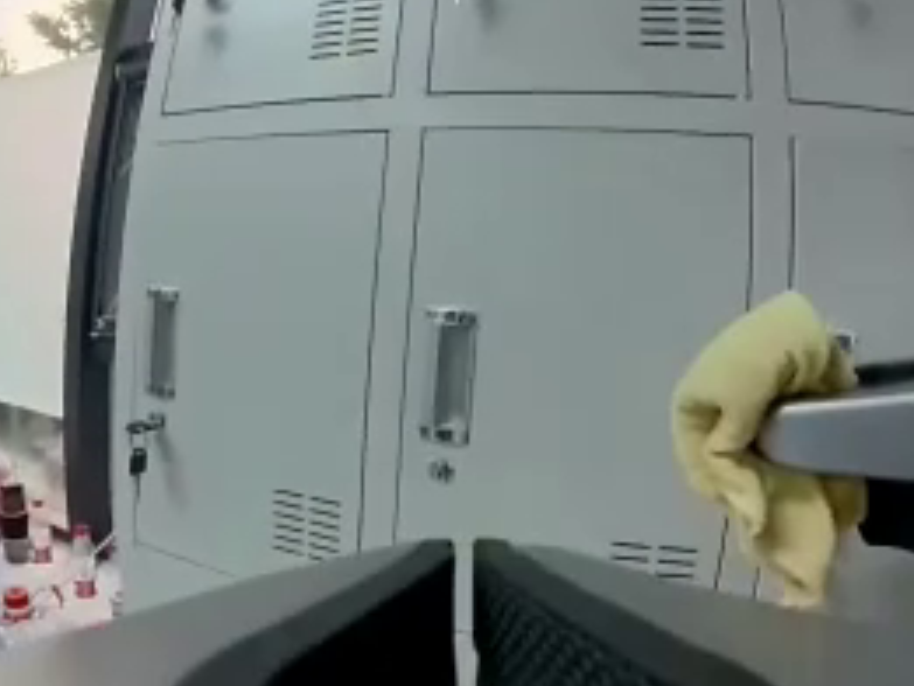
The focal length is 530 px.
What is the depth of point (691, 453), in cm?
19.8
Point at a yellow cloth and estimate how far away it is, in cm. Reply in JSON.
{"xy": [779, 351], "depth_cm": 17.8}
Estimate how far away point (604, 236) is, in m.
0.396
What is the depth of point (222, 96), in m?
0.486
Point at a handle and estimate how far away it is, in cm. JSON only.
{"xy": [442, 404], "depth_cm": 41.9}
